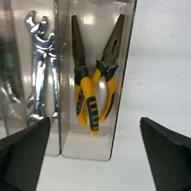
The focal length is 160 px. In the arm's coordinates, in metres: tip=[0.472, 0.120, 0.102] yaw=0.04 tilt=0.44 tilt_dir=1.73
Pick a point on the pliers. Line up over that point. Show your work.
Pliers: pixel (91, 91)
Going straight down, the gripper lands at: (99, 83)
Gap right in the image ≈ -0.009 m
Gap up in the image ≈ 0.000 m
Image right, in the arm's axes = (cos(yaw), sin(yaw)) = (cos(0.04), sin(0.04)) = (0.999, 0.040)
Image up, in the arm's axes = (-sin(yaw), cos(yaw)) = (-0.040, 0.999)
Move = gap right × image right + gap up × image up = -0.009 × (0.999, 0.040) + 0.000 × (-0.040, 0.999) = (-0.009, 0.000) m
Goal = tip + move = (0.472, 0.120) + (-0.009, 0.000) = (0.463, 0.120) m
Distance to move = √((-0.009)² + 0.000²) = 0.009 m
Lined up before moving (within 0.02 m)? 0.009 < 0.02, so yes
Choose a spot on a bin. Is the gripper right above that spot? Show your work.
Bin: pixel (87, 145)
Going straight down, the gripper lands at: (99, 83)
Gap right in the image ≈ -0.023 m
Gap up in the image ≈ -0.126 m
Image right, in the arm's axes = (cos(yaw), sin(yaw)) = (cos(0.04), sin(0.04)) = (0.999, 0.040)
Image up, in the arm's axes = (-sin(yaw), cos(yaw)) = (-0.040, 0.999)
Move = gap right × image right + gap up × image up = -0.023 × (0.999, 0.040) + (-0.126) × (-0.040, 0.999) = (-0.018, -0.127) m
Goal = tip + move = (0.472, 0.120) + (-0.018, -0.127) = (0.454, -0.007) m
Distance to move = √((-0.018)² + (-0.127)²) = 0.128 m
Lined up (within 0.02 m)? 0.128 ≥ 0.02, so no
